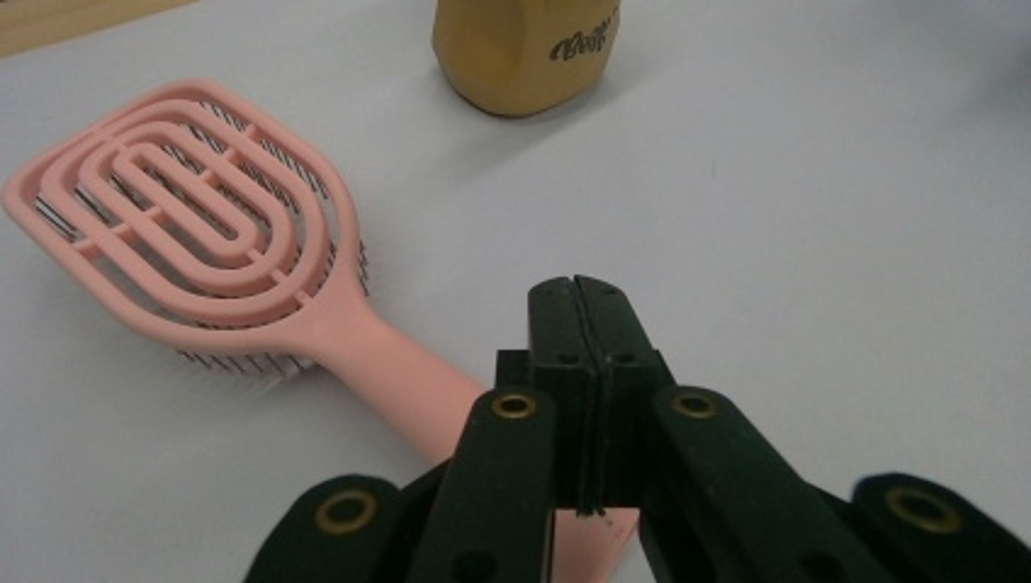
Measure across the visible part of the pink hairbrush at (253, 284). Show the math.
Actual size ≈ 6.5 cm
Opposite edges: (199, 357), (336, 175)
Size in pixels = sqrt((336 - 199)^2 + (357 - 175)^2) = 228 px
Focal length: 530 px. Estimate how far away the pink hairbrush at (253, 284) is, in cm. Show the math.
Depth = focal length * actual size / size in pixels = 530 * 6.5 / 228 = 15.1 cm
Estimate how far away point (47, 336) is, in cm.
16.6
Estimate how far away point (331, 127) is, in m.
0.230
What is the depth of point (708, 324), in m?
0.188
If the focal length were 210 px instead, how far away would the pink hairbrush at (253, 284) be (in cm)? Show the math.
Depth = focal length * actual size / size in pixels = 210 * 6.5 / 228 = 6.0 cm
